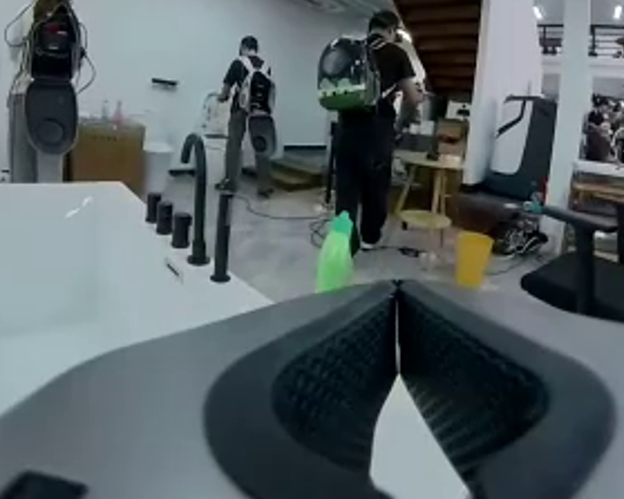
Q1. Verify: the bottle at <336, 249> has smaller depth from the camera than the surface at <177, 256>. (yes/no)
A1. Yes

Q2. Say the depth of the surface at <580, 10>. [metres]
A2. 1.63 m

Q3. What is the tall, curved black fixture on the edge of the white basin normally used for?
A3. It is a tap, which is normally used to dispense water.

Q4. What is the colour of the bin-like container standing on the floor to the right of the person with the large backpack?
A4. The container is yellow.

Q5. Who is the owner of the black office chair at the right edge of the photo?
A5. The photo cannot show that.

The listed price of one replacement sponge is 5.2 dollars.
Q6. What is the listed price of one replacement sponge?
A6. 5.2 dollars.

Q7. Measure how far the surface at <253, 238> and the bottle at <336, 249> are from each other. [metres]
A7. 2.01 m

